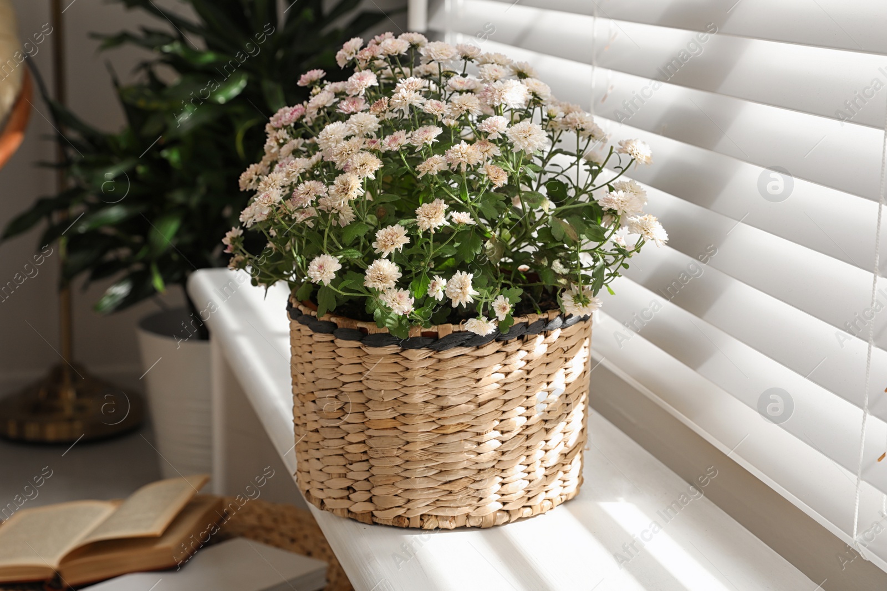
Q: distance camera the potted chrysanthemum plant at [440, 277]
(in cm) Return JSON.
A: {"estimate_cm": 84.8}
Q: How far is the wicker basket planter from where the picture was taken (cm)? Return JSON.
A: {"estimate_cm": 87.7}
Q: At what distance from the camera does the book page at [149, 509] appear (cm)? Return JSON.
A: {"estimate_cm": 117.9}
